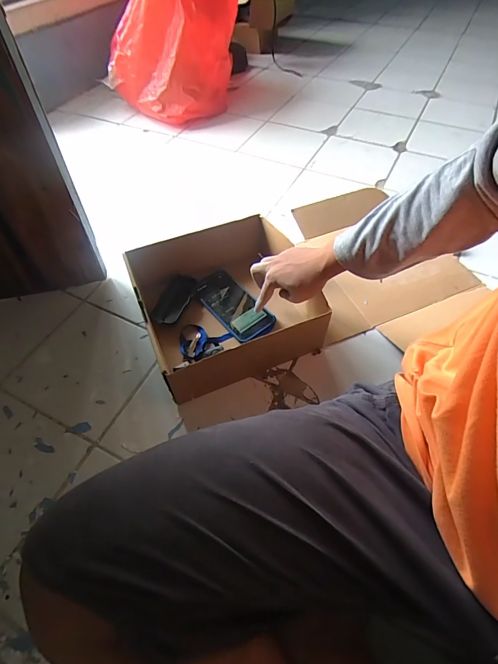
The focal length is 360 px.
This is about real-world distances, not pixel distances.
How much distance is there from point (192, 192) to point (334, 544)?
3.752ft

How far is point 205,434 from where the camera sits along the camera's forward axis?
1.110 feet

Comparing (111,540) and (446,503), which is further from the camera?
(446,503)

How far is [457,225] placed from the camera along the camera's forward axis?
1.251 feet

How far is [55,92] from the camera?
3.852ft

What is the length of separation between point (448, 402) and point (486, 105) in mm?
1350

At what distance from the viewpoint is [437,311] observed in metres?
0.646

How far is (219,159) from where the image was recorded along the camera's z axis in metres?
1.055

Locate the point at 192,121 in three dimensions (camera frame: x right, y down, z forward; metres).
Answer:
(-0.167, -0.624, 1.065)

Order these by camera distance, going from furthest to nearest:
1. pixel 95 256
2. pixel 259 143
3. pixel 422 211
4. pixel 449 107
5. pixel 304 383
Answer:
pixel 449 107 > pixel 259 143 > pixel 95 256 > pixel 304 383 > pixel 422 211

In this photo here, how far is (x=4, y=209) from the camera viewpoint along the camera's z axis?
0.536 meters

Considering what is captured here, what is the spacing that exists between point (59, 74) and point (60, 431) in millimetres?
1174

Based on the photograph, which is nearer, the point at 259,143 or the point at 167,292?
the point at 167,292

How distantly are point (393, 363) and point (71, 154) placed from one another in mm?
1184

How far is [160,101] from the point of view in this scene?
1.041 m

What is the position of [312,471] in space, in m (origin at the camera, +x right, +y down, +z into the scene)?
(0.056, 0.123, 0.316)

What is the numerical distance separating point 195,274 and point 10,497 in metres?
0.442

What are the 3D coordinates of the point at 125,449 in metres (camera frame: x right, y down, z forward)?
(-0.178, 0.169, 0.511)

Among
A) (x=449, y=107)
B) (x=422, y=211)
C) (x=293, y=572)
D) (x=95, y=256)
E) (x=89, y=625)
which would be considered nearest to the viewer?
(x=89, y=625)

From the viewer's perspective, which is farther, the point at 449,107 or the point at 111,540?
the point at 449,107

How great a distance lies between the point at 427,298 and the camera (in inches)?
26.42

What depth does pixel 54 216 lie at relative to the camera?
566 mm

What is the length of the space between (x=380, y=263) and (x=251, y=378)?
257 millimetres
